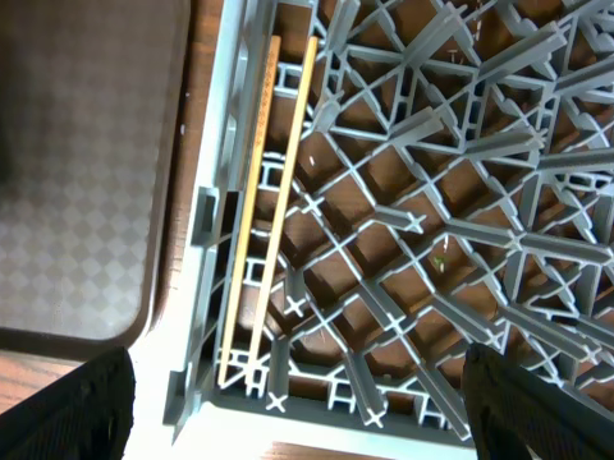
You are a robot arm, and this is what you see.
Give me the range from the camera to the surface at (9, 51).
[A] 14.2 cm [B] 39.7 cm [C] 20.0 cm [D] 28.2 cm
D
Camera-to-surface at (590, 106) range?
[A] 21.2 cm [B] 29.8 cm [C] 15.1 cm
B
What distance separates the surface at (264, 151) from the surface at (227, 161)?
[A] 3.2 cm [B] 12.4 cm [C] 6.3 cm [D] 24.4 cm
C
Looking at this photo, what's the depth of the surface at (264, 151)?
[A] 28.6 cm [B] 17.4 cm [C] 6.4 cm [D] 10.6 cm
A
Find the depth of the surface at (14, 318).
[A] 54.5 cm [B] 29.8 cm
B
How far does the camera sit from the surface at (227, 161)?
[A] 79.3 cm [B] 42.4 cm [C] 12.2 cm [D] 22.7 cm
D
